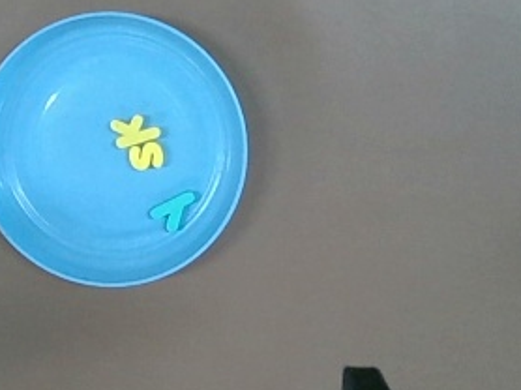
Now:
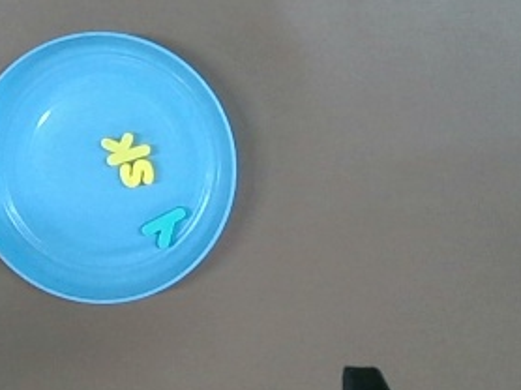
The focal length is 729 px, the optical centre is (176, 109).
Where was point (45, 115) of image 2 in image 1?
[54, 96]
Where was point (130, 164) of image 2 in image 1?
[139, 146]
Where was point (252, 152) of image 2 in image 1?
[263, 137]
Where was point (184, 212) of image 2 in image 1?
[194, 196]
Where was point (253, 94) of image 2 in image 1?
[266, 78]
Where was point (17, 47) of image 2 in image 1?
[26, 27]
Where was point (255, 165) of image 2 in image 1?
[266, 150]
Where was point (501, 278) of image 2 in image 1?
[512, 267]
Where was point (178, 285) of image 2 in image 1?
[186, 270]
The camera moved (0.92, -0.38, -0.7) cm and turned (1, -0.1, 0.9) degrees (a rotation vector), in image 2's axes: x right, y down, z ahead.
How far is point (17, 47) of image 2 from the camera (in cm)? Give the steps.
Match in image 1: (26, 27)
Lens distortion: small
Corrected for the turn = (26, 27) rotated by (-1, 0.1, -0.9) degrees = (26, 42)
Parallax in x = 26 − 17 = 9 px, too small to triangulate
Depth ≈ 55.2 cm
